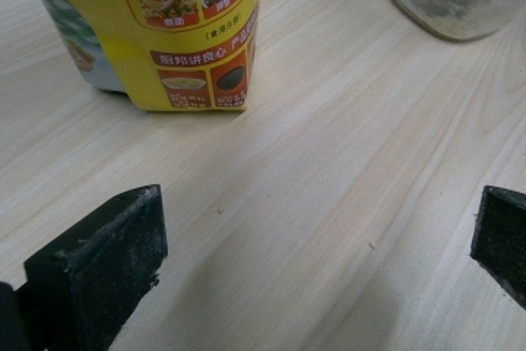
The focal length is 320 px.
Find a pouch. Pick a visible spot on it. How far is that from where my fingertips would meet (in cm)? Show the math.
Where the fingertips would meet: at (318, 196), depth ≈ 11.4 cm
Pouch: at (193, 50), depth ≈ 10.3 cm
Ahead = object depth − fingertip depth = 10.3 − 11.4 = -1.1 cm
Right of the fingertips ≈ -4.1 cm
Down from the fingertips ≈ -4.8 cm
Straight-line distance = √(ahead² + right² + down²) = √((-1.1)² + (-4.1)² + (-4.8)²) = 6.4 cm
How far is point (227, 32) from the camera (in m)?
0.104
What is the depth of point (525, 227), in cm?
6.8
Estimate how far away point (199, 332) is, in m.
0.105
